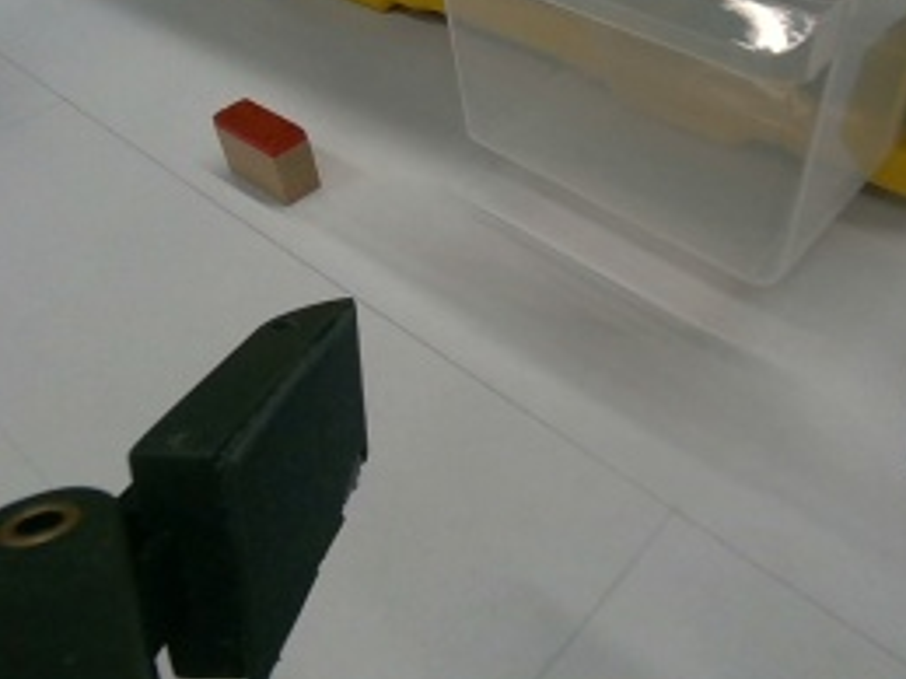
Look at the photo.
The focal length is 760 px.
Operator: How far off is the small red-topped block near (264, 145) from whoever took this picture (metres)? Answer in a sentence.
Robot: Seen from the camera, the small red-topped block near (264, 145) lies at a depth of 0.252 metres.
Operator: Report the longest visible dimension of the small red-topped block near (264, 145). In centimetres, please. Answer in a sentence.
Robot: Based on the photo, the length of the small red-topped block near (264, 145) is estimated at 4.1 centimetres.
